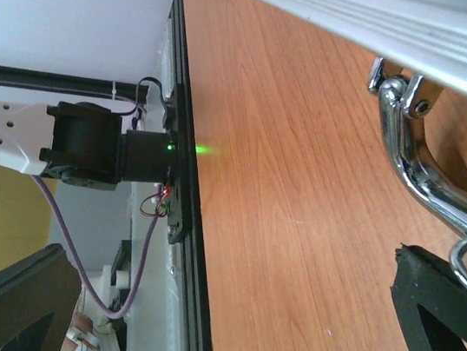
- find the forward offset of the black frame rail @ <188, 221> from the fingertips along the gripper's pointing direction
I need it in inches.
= 8
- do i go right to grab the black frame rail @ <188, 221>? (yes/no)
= no
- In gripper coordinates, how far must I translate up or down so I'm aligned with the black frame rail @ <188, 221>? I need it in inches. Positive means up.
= -6
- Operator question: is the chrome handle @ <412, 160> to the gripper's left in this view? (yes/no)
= no
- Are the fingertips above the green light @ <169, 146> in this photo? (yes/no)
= no
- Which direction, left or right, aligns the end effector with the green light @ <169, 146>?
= left
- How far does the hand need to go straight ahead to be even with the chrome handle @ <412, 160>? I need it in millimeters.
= 17
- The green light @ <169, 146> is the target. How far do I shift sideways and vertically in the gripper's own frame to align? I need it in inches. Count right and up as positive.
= -3, -4
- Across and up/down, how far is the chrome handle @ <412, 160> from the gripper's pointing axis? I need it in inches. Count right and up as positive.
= 2, 1
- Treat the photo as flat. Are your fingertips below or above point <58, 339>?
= above
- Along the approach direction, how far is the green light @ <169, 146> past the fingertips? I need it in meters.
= 0.29
